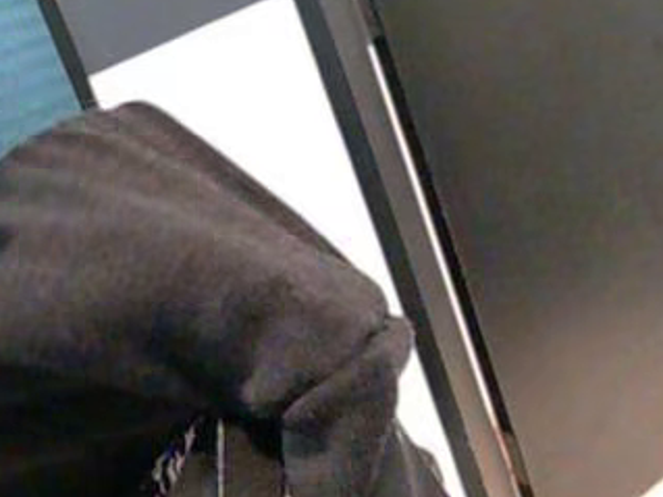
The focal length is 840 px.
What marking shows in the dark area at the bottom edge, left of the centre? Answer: Thin pale lines
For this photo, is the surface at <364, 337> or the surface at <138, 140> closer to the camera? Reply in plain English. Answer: Weighing the surface at <364, 337> against the surface at <138, 140> for camera distance, the nearer is the surface at <364, 337>.
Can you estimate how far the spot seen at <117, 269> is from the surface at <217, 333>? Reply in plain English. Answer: The segment joining the surface at <217, 333> and the spot seen at <117, 269> has a length of 1.4 centimeters.
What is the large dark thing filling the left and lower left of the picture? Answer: A piece of cloth
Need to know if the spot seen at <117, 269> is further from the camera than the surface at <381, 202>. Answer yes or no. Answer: No.
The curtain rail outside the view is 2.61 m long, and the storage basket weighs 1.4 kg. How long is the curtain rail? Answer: 2.61 m
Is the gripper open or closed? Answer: Can't tell, no gripper is clearly visible
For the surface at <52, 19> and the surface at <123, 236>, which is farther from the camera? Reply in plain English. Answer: Checking the surface at <52, 19> against the surface at <123, 236>, the farther from the camera turns out to be the surface at <52, 19>.
